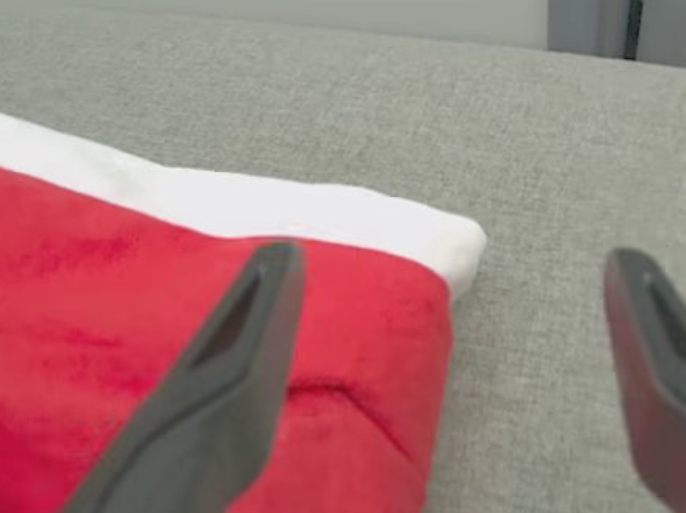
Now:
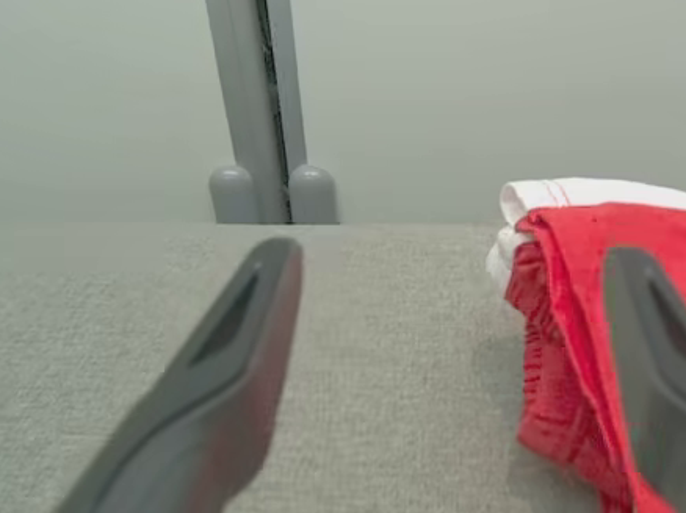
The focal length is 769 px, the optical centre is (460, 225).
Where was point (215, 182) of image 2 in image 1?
out of view
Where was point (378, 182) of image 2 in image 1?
out of view
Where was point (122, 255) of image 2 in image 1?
[565, 123]
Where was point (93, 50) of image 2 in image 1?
out of view
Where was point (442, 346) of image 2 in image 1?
out of view
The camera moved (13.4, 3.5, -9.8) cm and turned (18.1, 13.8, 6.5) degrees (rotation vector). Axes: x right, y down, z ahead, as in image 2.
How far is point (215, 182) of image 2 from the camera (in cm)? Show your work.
Same point in image 1: out of view, so can't triangulate
Depth by eye ≈ 67.1 cm
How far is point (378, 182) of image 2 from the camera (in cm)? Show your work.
Same point in image 1: out of view, so can't triangulate
Depth by eye ≈ 68.2 cm
